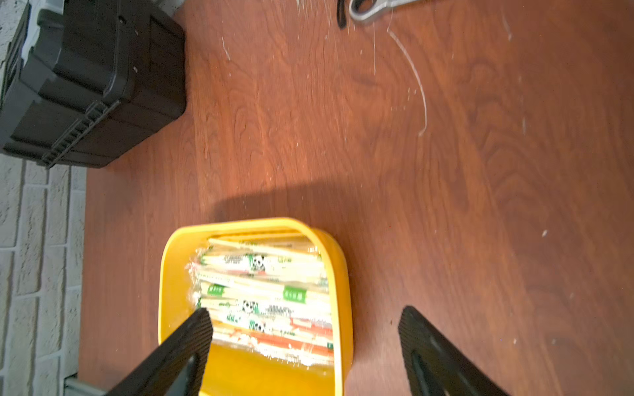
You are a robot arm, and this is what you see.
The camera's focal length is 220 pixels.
Which border of the frame, right or left, lies furthest from the black toolbox at (95,89)? Answer: right
Splitting the image down the middle, would the left piece hold less or more of the black toolbox at (95,89) than the right piece? Answer: more
